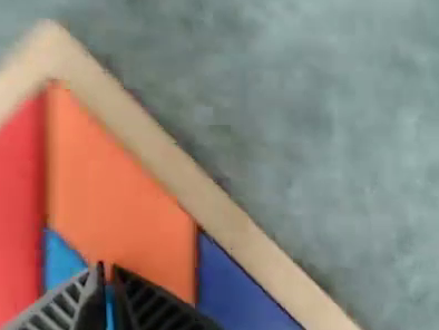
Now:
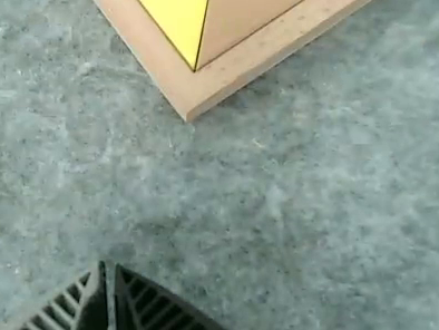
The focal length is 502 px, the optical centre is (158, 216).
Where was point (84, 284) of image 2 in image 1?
on the gripper
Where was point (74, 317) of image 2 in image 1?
on the gripper
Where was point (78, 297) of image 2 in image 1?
on the gripper
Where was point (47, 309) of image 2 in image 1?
on the gripper
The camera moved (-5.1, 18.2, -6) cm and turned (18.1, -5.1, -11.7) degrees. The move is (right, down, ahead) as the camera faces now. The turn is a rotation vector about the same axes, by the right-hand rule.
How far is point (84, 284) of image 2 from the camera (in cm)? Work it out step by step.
Match in image 1: it moves with the camera, so can't triangulate
Depth ≈ 12.0 cm
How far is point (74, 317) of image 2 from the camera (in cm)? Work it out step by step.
Match in image 1: it moves with the camera, so can't triangulate
Depth ≈ 10.8 cm
